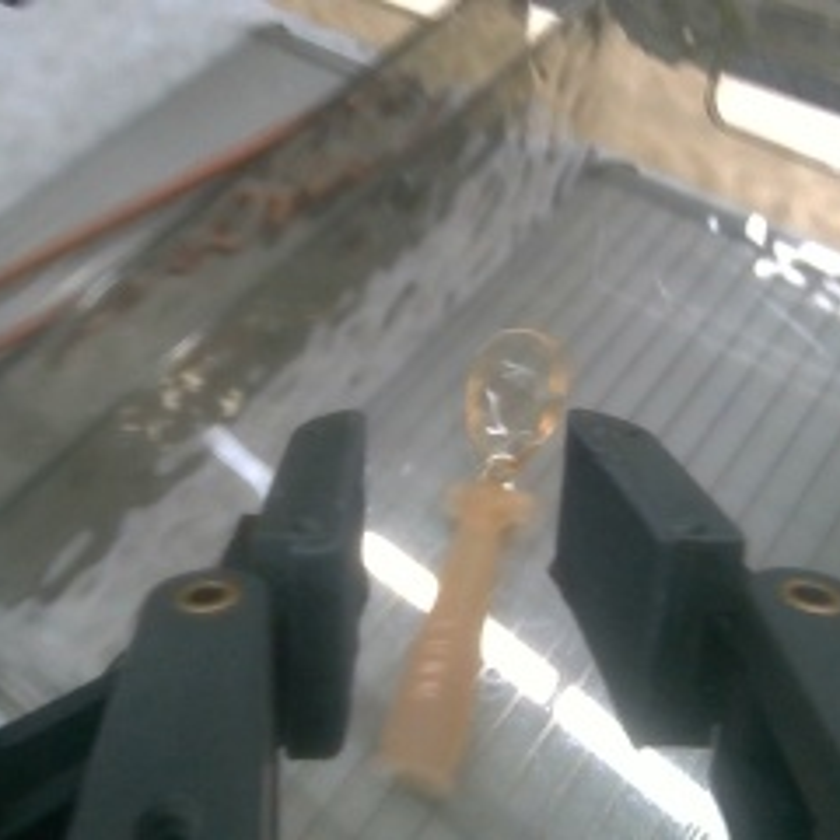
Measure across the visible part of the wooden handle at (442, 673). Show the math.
Real size ≈ 7.9 cm
Edges: (413, 781), (494, 484)
Apparent size = sqrt((494 - 413)^2 + (781 - 484)^2) = 308 px
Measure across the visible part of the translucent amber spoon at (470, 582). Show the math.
Real size ≈ 14.1 cm
Edges: (421, 790), (530, 331)
Apparent size = sqrt((530 - 421)^2 + (790 - 331)^2) = 472 px
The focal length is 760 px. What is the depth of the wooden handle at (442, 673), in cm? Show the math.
Depth = focal length * real size / apparent size = 760 * 7.9 / 308 = 19.5 cm
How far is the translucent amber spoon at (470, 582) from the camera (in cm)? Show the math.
Depth = focal length * real size / apparent size = 760 * 14.1 / 472 = 22.7 cm
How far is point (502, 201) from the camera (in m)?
0.26
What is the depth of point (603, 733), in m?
0.19
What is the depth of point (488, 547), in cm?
20.5
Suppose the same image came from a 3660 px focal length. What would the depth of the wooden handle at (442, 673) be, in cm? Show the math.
Depth = focal length * real size / apparent size = 3660 * 7.9 / 308 = 93.9 cm
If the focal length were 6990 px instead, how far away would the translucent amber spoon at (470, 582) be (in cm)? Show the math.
Depth = focal length * real size / apparent size = 6990 * 14.1 / 472 = 208.8 cm
